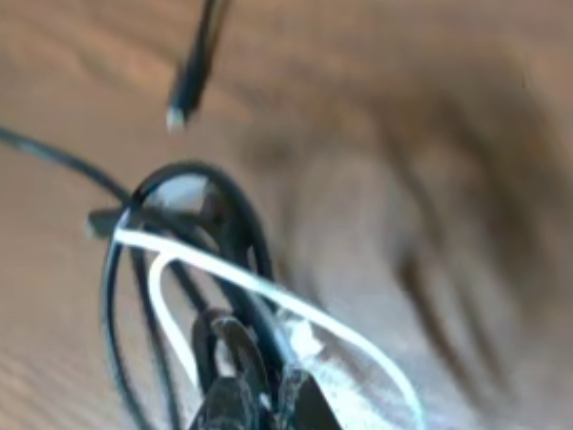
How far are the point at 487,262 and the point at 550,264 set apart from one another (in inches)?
0.80

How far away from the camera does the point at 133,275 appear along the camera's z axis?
11.84 inches

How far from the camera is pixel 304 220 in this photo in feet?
0.89

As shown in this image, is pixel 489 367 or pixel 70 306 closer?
pixel 489 367

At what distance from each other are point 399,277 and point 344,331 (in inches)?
1.13

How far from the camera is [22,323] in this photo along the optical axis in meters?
0.32

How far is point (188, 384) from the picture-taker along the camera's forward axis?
11.30 inches

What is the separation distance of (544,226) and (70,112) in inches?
8.39

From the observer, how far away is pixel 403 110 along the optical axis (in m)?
0.26

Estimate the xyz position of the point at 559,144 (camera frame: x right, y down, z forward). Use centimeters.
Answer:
(9.2, -2.4, 23.6)

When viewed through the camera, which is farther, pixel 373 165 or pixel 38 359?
pixel 38 359

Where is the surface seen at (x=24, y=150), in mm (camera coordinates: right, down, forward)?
(-129, -32, 328)

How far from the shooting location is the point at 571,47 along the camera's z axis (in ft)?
0.78

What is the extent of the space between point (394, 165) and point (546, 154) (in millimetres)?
52

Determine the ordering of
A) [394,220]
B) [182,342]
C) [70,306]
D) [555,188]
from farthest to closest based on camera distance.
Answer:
1. [70,306]
2. [182,342]
3. [394,220]
4. [555,188]

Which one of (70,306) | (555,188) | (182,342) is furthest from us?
(70,306)

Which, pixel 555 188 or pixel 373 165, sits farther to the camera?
pixel 373 165

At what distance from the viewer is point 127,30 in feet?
1.01

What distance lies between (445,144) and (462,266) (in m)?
0.04

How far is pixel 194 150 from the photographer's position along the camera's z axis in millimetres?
291

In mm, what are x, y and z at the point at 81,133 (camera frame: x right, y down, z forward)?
(-97, -38, 315)

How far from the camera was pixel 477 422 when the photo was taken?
0.797 feet

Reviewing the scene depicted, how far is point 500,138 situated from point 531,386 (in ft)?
0.28
